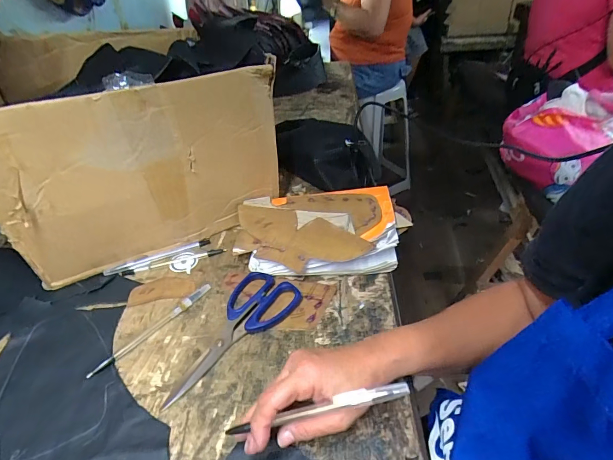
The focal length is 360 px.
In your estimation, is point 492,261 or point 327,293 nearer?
point 327,293

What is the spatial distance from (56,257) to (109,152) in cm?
15.7

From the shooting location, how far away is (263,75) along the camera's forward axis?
17.73 inches

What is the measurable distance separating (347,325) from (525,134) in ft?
2.508

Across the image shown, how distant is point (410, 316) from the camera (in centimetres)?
144.0

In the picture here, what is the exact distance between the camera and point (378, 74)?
1.506 metres

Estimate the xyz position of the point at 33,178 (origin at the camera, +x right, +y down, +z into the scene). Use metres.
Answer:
(-0.287, -0.054, 0.375)

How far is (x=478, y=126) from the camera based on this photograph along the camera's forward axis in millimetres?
1788

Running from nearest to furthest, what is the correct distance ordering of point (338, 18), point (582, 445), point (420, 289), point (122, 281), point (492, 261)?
point (582, 445) < point (122, 281) < point (492, 261) < point (338, 18) < point (420, 289)

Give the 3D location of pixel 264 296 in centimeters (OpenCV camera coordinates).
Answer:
(-5.1, 8.2, 43.8)

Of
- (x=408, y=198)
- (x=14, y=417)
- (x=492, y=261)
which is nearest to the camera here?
(x=14, y=417)

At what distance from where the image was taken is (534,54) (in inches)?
43.09

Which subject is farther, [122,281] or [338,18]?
[338,18]

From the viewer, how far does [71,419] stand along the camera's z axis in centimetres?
34.0

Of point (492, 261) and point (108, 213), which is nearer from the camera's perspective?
point (108, 213)

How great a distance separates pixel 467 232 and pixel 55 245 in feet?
5.313

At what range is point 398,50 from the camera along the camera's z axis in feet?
4.702

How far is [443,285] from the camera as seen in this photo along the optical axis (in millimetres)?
1483

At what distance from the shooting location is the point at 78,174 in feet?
1.285

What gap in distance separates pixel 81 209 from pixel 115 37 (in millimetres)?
375

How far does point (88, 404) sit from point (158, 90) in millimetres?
329

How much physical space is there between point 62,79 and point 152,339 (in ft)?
1.603

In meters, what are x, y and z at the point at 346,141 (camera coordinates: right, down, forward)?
(0.068, -0.150, 0.604)
